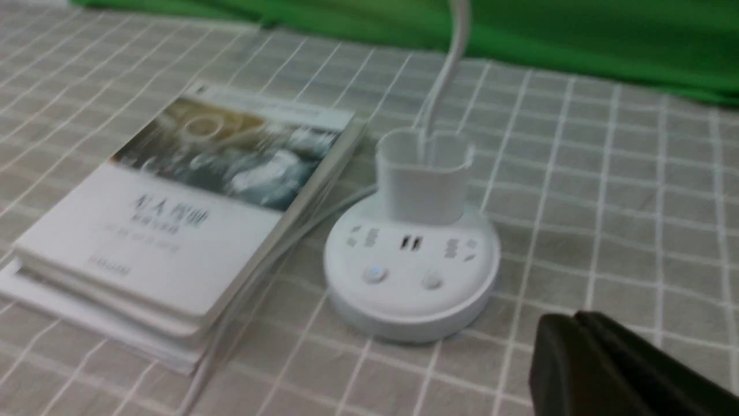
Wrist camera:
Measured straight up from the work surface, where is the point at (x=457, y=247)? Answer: 0.030 meters
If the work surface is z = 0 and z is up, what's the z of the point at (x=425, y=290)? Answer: 0.030 meters
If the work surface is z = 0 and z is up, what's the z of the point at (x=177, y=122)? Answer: 0.036 meters
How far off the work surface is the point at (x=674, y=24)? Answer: 0.067 meters
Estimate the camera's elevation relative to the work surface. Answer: 0.343 meters
